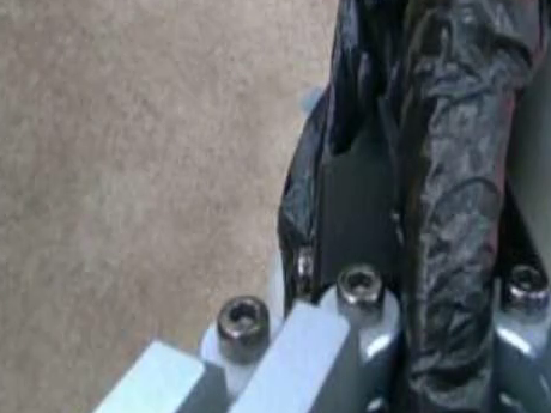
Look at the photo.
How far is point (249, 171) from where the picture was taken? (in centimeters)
Around 54.1 centimeters.
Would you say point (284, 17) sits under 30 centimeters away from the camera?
No.
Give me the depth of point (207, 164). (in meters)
Around 0.534 meters.
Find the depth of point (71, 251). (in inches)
Around 18.9 inches.
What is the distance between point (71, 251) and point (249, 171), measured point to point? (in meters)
Around 0.155 meters.
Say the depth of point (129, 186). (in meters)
Around 0.510 meters.
